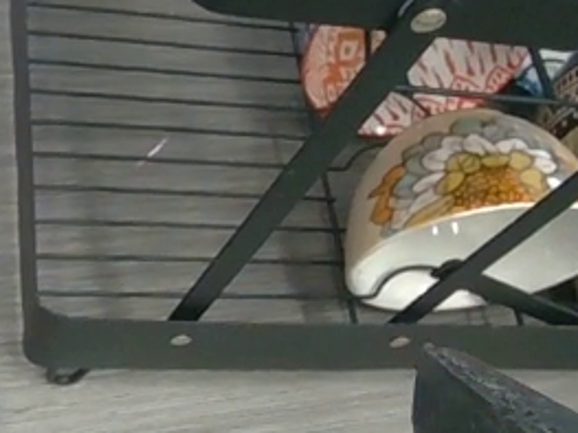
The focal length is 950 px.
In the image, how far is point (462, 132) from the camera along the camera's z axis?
40.6 cm

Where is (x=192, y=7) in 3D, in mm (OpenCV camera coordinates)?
(-55, -116, 532)

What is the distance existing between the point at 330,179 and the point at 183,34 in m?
0.115

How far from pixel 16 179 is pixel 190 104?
0.345ft

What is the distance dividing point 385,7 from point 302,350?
205 mm

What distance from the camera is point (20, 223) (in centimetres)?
38.8

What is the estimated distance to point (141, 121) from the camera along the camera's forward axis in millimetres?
480

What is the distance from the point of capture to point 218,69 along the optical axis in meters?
0.517

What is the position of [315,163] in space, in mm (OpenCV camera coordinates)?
(6, -15, 275)

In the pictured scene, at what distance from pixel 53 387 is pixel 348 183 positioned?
0.612 feet

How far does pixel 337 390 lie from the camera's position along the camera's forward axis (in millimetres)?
448

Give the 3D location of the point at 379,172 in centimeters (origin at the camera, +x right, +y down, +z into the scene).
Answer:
(3.7, -1.9, 42.3)

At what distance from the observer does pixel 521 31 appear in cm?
24.4

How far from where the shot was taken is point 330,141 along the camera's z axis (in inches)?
10.49

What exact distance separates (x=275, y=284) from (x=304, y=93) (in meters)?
0.120

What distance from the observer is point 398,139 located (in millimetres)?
429

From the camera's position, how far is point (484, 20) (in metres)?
0.237

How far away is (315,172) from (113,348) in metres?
0.133
